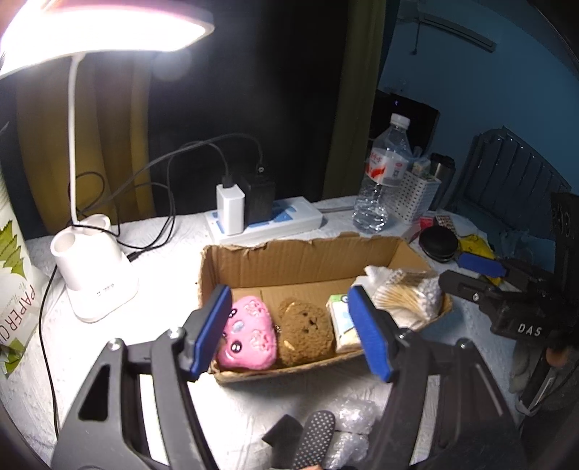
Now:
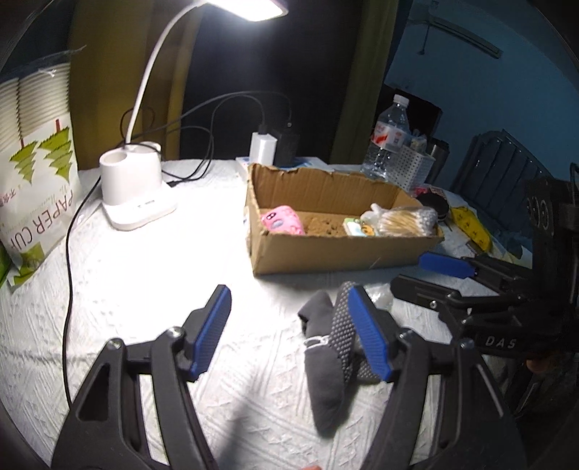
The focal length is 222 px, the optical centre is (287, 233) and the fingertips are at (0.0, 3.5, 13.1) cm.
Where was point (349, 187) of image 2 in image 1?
[336, 252]
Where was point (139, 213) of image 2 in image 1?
[99, 303]
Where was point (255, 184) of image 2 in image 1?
[215, 268]
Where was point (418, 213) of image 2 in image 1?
[421, 290]
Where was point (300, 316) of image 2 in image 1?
[265, 441]
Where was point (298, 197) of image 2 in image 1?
[272, 273]
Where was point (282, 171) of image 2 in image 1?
[246, 249]
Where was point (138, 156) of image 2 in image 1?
[86, 238]
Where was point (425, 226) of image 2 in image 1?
[429, 306]
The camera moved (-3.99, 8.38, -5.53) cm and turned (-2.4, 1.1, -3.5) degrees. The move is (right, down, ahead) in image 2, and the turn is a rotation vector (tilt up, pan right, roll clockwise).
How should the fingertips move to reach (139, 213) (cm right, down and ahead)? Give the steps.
In image 1: (99, 303)
Lens distortion: too large to triangulate
Depth ~ 22.8 cm
Right of the camera ~ -18.3 cm
Down from the camera ~ -2.4 cm
Offset = (right, down, depth) - fingertips = (-18.3, -2.4, 22.8) - (0.0, 3.5, 13.1) = (-18.3, -5.9, 9.7) cm
Is that point where the fingertips would close? no
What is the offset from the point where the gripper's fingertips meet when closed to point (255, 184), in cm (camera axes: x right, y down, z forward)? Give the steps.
In image 1: (215, 268)
Lens distortion: small
With the camera's turn undone = (215, 268) rotated by (2.4, -1.1, 3.5) degrees = (209, 254)
Shift in y = 254 - 184 = 70 px
Pixels from centre = 254 - 233 = 21 px
Depth = (focal length * move down - pixels from centre * move ahead) / shift = (222 * 8.38 - 21 * (-5.53)) / 70 = (1860.36 - (-116.13)) / 70 = 1976.49 / 70 = 28.2 cm
Right of the camera ~ -4.2 cm
Down from the camera ~ -6.4 cm
Offset = (right, down, depth) - fingertips = (-4.2, -6.4, 28.2) - (0.0, 3.5, 13.1) = (-4.2, -9.9, 15.1) cm
Is that point where the fingertips would close? no
